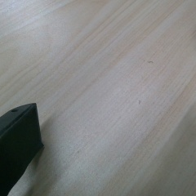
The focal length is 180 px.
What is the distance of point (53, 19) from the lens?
14.4 centimetres

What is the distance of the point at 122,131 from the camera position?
10.1cm

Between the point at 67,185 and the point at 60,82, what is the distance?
6.1 centimetres

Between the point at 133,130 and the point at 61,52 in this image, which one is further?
the point at 61,52

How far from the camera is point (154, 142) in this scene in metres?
0.098

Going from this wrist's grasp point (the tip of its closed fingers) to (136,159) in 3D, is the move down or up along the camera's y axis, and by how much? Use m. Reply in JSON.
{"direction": "down", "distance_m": 0.026}

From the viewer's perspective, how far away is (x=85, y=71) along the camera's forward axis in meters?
0.121

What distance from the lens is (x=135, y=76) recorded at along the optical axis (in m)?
0.118

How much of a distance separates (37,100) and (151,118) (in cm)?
7.0

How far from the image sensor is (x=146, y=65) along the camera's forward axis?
0.398 ft

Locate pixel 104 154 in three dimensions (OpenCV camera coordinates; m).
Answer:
(0.004, 0.030, 0.096)

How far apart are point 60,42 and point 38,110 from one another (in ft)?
0.178

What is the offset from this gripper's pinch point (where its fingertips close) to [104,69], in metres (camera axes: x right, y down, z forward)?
(-0.012, -0.027, 0.008)

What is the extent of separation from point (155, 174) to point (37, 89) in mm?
86

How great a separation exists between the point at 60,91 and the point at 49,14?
74 millimetres

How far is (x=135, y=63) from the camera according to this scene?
0.122 m

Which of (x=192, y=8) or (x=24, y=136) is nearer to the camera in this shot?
(x=24, y=136)

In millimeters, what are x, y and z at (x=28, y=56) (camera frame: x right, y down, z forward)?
(-49, -29, 128)

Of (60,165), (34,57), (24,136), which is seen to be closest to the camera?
(24,136)

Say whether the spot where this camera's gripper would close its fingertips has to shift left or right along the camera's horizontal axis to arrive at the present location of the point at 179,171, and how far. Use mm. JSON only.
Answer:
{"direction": "right", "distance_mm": 27}

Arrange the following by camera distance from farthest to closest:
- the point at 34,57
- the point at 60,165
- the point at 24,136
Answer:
the point at 34,57, the point at 60,165, the point at 24,136

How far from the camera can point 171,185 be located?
0.289 ft

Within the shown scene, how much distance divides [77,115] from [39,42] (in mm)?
65

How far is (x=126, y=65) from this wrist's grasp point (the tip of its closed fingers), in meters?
0.032

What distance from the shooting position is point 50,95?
11.4 cm

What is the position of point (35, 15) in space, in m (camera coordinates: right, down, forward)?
(-0.051, -0.068, 0.147)

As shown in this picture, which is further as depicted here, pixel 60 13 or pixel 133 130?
pixel 60 13
